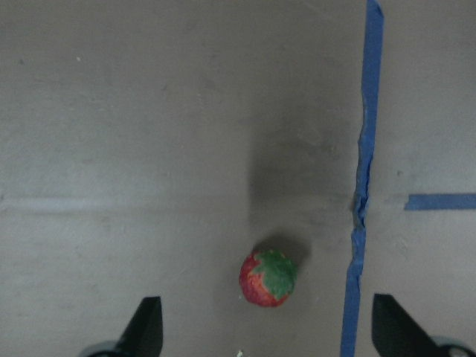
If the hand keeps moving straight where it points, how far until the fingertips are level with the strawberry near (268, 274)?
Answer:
around 2.7cm
